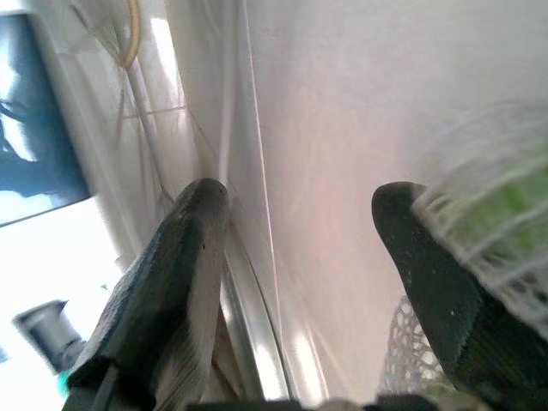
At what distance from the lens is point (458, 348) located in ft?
0.21

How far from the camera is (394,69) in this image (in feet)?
0.38

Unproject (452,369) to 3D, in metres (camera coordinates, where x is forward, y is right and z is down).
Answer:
(0.065, 0.034, 0.031)

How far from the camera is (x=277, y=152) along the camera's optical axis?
0.852 ft

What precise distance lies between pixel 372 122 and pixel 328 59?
0.04 metres

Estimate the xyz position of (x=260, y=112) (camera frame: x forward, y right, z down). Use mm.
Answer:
(259, -10, -70)

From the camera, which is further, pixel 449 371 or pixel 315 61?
pixel 315 61

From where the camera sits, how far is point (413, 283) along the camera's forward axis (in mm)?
77

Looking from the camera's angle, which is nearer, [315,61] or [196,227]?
[196,227]

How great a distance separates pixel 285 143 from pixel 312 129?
4.7 cm

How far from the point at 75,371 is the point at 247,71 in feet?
0.78

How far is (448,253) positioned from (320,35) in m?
0.12

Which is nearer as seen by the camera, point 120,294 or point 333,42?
point 120,294

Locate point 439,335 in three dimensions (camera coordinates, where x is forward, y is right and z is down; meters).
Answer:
(0.069, 0.033, 0.026)

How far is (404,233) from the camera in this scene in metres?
0.08

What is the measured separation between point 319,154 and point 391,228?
0.11 metres

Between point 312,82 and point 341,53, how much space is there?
36mm

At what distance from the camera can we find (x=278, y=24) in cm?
19.1

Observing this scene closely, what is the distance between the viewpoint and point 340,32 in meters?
0.13

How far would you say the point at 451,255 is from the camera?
0.205 ft

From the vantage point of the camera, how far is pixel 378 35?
0.380 ft
